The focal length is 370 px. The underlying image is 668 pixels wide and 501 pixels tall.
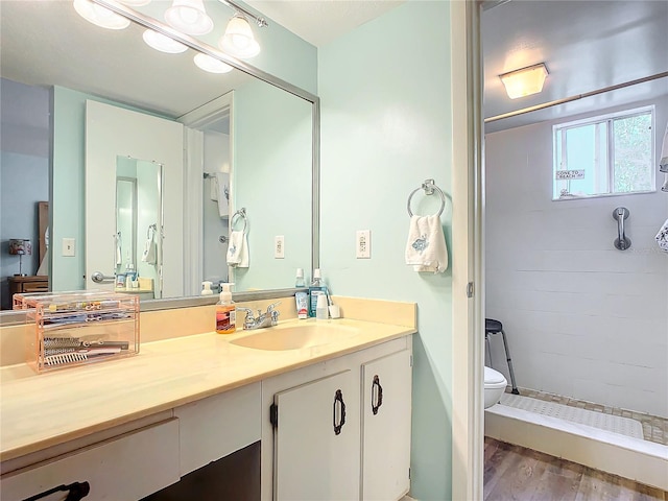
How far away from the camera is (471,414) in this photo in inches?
55.8

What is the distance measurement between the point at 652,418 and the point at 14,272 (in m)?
3.49

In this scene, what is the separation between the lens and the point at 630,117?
265cm

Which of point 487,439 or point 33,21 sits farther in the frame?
point 487,439

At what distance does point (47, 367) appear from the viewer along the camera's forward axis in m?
0.94

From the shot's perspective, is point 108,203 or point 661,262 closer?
point 108,203

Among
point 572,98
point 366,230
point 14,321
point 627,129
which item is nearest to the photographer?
point 14,321

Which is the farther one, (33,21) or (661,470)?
(661,470)

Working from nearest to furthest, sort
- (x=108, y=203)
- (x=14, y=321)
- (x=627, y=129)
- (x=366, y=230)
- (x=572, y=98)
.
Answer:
(x=14, y=321) → (x=108, y=203) → (x=366, y=230) → (x=572, y=98) → (x=627, y=129)

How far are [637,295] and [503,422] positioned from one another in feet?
4.30

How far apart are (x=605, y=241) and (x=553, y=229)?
338mm

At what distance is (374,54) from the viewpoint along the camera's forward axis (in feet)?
5.63

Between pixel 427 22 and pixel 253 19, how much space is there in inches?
29.5

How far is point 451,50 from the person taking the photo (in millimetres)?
1462

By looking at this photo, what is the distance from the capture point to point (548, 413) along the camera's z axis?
249 cm

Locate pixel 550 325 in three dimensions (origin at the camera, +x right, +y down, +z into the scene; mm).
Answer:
(1660, 572, 2865)

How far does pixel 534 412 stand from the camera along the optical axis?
244cm

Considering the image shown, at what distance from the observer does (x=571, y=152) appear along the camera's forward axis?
9.39ft

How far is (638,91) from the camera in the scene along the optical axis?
239cm

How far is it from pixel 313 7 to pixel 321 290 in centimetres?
127

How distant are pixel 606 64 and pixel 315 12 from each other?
1641 mm

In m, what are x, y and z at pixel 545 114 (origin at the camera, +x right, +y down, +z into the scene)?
(1.56, -1.01, 2.76)

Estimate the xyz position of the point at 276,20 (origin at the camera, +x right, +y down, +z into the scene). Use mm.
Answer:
(-267, -1061, 1723)
